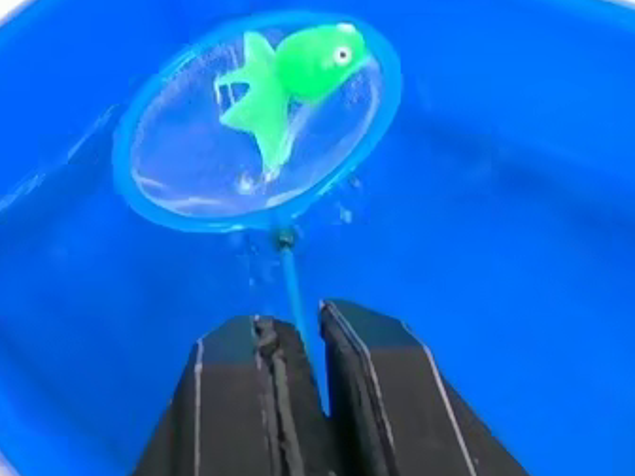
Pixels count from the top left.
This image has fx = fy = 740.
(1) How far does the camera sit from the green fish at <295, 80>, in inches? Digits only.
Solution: 7.4
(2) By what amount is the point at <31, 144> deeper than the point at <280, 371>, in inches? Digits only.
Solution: 7.6
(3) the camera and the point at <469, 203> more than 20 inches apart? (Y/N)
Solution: N
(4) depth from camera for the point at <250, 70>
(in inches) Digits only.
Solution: 7.3
